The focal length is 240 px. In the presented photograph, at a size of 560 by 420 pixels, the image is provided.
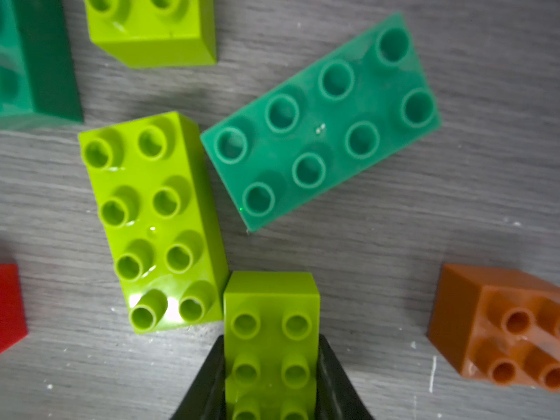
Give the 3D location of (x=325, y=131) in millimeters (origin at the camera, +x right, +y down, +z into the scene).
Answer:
(13, -21, 69)

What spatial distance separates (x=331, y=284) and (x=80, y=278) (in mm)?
105

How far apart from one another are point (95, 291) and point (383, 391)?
0.427ft

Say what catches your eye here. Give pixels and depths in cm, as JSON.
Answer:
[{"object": "lime lego brick", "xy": [271, 306], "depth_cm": 7.6}, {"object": "dark green brick", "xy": [320, 123], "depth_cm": 6.9}]

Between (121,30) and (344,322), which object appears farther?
(344,322)

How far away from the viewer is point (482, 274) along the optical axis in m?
0.086

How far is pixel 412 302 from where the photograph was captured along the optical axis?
0.318 ft

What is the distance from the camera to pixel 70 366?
0.103 meters

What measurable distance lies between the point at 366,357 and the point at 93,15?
0.476 ft

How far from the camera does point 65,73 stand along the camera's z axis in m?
0.080

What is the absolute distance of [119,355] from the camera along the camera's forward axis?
0.335 ft

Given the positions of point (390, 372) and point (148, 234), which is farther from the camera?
point (390, 372)

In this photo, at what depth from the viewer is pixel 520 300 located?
76 millimetres

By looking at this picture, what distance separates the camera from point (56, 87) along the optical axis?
0.076 m

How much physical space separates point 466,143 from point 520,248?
0.045m

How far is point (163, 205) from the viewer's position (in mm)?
74

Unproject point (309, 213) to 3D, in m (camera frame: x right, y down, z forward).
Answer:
(0.011, 0.001, 0.092)
